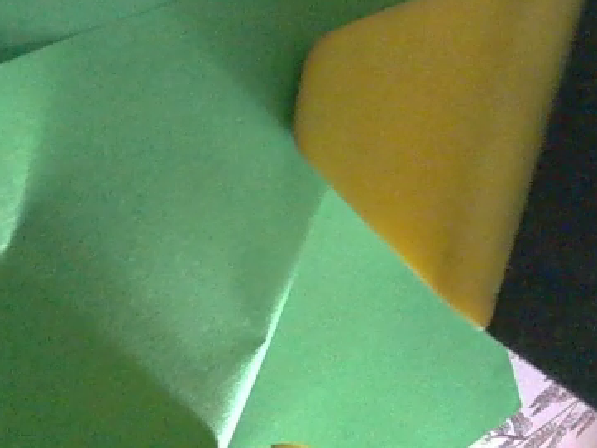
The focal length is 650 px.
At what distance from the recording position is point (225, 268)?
0.293ft

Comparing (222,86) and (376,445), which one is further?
(376,445)

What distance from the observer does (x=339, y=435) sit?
0.374 ft

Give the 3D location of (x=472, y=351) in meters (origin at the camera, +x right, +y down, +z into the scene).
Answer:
(0.035, 0.026, 0.133)

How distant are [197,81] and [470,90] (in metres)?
0.03

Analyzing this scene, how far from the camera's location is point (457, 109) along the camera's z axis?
6.3 cm

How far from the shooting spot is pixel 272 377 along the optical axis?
0.332 feet

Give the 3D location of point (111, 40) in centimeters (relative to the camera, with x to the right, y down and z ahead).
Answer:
(-2.1, -2.0, 7.1)

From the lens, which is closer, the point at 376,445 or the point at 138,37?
the point at 138,37

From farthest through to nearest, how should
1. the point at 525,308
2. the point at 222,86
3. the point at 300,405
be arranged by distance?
1. the point at 300,405
2. the point at 222,86
3. the point at 525,308

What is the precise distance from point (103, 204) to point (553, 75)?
0.163 feet

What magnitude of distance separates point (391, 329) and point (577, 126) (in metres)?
0.07

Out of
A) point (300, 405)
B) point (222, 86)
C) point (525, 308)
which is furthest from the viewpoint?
point (300, 405)

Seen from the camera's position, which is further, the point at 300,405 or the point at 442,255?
the point at 300,405

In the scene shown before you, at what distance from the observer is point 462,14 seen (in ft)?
0.20

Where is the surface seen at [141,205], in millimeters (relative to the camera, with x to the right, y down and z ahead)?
(-19, -2, 78)

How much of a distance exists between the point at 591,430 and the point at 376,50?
0.547ft

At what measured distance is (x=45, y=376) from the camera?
76 millimetres

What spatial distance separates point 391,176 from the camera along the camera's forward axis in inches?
2.78

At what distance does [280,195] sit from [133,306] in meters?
0.03

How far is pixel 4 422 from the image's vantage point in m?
0.07

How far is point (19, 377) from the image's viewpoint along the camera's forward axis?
2.90 inches
